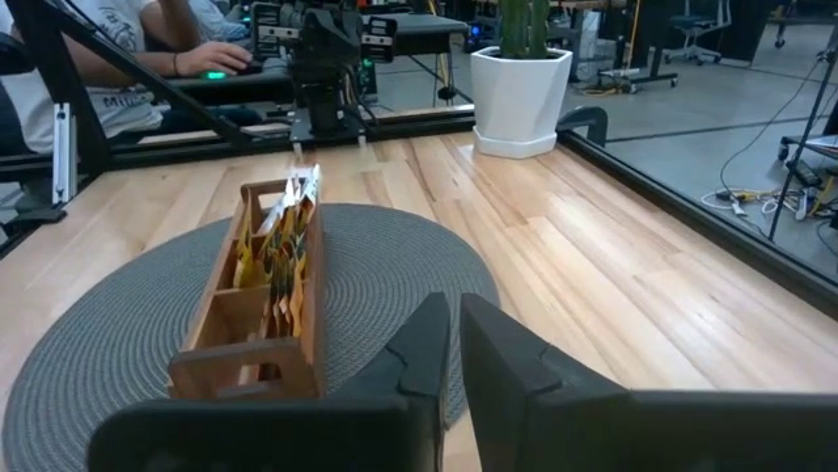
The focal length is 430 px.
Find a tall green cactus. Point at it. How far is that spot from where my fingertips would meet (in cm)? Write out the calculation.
Where the fingertips would meet: pixel (456, 312), depth ~ 10.9 cm
Tall green cactus: pixel (525, 34), depth ~ 57.3 cm
Ahead = object depth - fingertip depth = 57.3 - 10.9 = 46.4 cm
Right of the fingertips ~ 14.0 cm
Down from the fingertips ~ -29.7 cm
Distance = sqrt(ahead**2 + right**2 + down**2) = sqrt(46.4**2 + 14.0**2 + (-29.7)**2) = 56.8 cm
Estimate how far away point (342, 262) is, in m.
0.412
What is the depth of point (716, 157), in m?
2.802
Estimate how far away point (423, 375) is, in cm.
6.3
